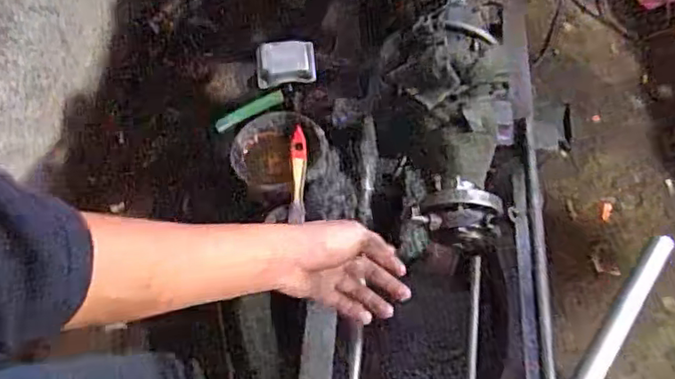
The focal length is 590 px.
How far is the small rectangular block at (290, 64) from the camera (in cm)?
88.9
